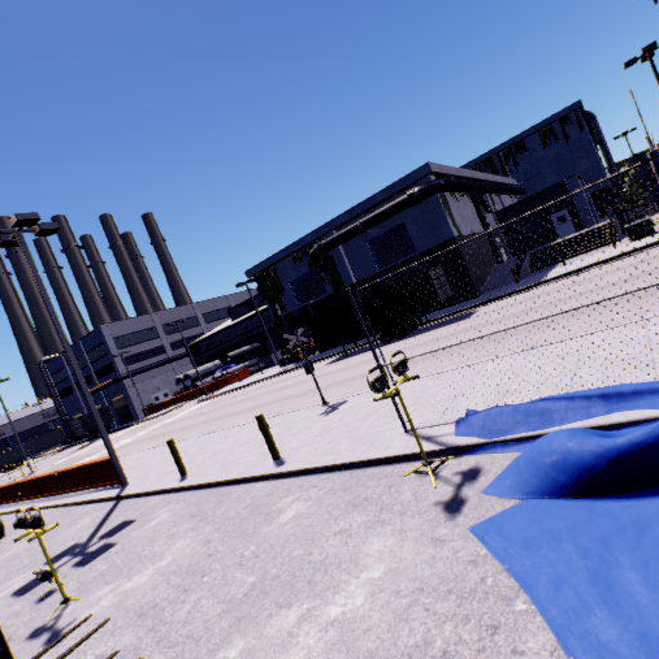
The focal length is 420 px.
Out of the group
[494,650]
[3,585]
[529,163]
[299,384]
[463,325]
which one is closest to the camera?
[494,650]

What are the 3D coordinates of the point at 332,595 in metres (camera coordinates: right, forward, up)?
(0.05, 4.69, -2.92)

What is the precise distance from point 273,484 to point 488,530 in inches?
225

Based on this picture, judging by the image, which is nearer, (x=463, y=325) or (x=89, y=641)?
(x=89, y=641)

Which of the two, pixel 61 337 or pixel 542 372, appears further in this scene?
pixel 61 337

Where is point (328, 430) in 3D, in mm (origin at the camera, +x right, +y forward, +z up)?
(2, 11061, -2648)

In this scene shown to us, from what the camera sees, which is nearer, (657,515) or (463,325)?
(657,515)

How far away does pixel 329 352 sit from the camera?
3736 cm

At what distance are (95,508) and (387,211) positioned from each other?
25.9 metres

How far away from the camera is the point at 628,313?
10.7 metres

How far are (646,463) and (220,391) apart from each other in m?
46.0

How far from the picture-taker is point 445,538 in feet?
15.6

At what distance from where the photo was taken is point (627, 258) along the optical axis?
2061 cm

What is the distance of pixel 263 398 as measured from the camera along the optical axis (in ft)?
87.7

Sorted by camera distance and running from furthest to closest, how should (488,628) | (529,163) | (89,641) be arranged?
(529,163) > (89,641) > (488,628)

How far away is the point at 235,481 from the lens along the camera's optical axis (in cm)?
1043

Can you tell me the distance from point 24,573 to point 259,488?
6339 millimetres

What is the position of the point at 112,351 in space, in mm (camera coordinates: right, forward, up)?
(-31906, 64563, -3147)

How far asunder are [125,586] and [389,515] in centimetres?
482

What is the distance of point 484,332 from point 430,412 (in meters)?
9.42

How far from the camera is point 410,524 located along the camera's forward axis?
17.6 feet

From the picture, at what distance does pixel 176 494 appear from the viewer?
1196 centimetres

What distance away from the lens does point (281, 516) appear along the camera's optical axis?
738 centimetres
